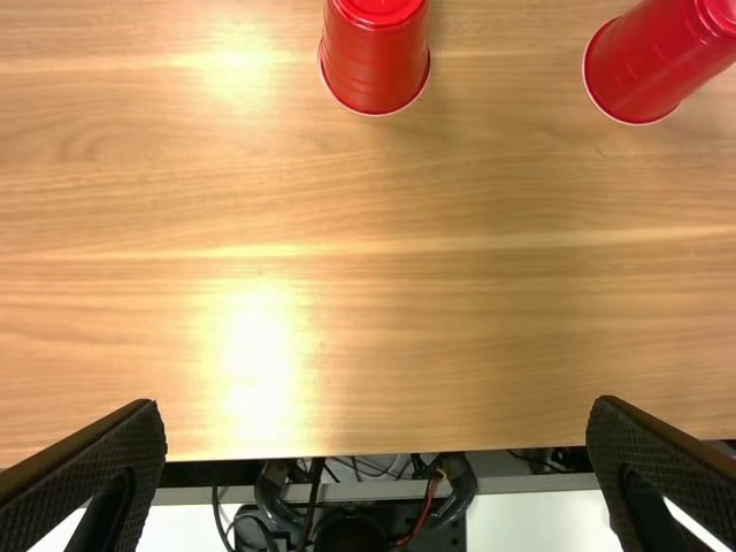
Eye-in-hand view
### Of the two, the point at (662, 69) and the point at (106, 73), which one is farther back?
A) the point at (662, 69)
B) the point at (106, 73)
B

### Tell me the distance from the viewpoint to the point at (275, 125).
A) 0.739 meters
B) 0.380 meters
B

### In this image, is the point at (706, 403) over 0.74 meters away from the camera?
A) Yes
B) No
B

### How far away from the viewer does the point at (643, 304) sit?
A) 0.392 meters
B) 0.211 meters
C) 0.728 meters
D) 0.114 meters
A

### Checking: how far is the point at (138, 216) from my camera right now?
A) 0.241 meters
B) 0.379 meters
B

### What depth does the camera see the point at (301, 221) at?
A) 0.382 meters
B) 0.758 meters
A

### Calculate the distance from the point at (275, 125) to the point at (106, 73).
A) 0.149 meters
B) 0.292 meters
A

